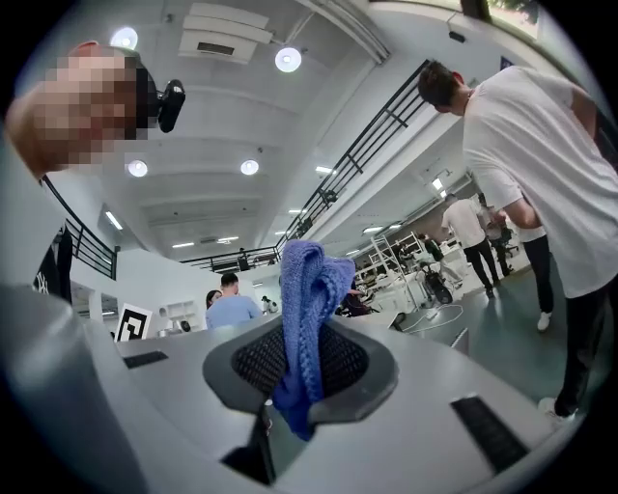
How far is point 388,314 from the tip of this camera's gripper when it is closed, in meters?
1.438

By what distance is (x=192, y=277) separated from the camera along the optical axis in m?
3.223

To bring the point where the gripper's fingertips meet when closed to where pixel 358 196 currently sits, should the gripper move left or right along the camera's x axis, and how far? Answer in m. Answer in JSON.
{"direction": "right", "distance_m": 1.095}

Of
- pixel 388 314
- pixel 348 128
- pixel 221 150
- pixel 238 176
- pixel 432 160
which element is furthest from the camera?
pixel 238 176

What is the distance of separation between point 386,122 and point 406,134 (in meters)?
0.749

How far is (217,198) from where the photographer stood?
5647 millimetres

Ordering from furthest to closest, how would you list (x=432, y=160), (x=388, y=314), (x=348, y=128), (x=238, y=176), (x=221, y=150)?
(x=238, y=176) → (x=221, y=150) → (x=348, y=128) → (x=432, y=160) → (x=388, y=314)

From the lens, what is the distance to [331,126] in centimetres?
347.1

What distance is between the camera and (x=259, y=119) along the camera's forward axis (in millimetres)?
3707

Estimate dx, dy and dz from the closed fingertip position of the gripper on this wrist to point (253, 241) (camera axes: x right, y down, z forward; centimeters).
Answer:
(-362.9, -13.6, 946.3)

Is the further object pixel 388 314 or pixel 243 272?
pixel 243 272

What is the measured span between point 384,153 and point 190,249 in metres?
9.727

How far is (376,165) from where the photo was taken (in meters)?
2.366

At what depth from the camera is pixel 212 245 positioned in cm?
789.0

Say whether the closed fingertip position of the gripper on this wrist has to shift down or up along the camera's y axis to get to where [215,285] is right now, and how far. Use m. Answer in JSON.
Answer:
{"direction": "down", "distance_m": 1.089}

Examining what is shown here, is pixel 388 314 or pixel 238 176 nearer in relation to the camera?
pixel 388 314

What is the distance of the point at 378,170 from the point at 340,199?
1.044 meters

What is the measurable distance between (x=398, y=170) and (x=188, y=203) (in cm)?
717.1

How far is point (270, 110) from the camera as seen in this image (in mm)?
3581

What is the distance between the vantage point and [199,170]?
4259 millimetres

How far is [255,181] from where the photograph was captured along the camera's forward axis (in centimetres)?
593.6

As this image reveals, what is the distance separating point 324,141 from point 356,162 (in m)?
1.601

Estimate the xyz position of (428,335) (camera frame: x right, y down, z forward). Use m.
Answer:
(1.615, 1.233, 1.409)

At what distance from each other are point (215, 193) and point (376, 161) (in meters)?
6.017

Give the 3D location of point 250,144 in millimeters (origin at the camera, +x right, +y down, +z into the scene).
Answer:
(-1995, -3504, 4399)

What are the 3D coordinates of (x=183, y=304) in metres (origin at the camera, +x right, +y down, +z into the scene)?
(-3.037, 1.524, 2.808)

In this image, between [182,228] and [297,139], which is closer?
[297,139]
